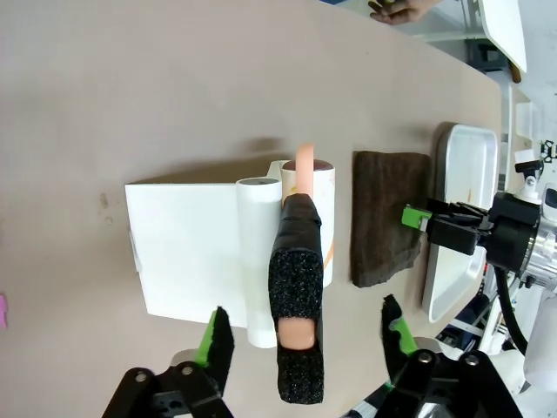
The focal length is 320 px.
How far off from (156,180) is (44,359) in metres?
0.163

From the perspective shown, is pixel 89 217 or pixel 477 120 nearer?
pixel 89 217

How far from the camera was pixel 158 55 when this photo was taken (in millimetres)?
209

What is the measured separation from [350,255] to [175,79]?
285 mm

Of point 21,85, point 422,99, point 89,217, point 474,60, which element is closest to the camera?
point 21,85

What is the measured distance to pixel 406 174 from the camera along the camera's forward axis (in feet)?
1.306

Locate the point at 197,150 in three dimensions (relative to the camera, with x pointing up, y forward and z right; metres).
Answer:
(0.053, 0.247, -0.061)

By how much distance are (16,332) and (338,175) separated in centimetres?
33.9

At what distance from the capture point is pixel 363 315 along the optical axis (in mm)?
437

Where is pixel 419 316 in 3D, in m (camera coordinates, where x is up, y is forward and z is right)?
(-0.202, 0.565, 0.296)

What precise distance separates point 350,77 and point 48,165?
31.2 cm

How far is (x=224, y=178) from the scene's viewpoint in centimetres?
26.7

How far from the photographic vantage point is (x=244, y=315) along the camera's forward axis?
7.94 inches

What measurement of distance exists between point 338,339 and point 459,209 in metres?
0.242

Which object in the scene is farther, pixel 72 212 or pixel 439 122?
pixel 439 122

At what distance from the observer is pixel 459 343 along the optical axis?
6.787 feet

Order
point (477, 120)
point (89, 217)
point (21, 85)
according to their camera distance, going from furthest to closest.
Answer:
point (477, 120) → point (89, 217) → point (21, 85)

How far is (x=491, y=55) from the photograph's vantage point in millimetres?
2392

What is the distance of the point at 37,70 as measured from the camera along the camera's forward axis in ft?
0.487

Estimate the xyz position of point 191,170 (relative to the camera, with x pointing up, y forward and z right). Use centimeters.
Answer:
(3.6, 24.5, -6.5)

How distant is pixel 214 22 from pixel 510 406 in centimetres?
30.4

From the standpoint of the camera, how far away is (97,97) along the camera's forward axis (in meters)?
0.184

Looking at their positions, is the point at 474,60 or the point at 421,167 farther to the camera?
the point at 474,60
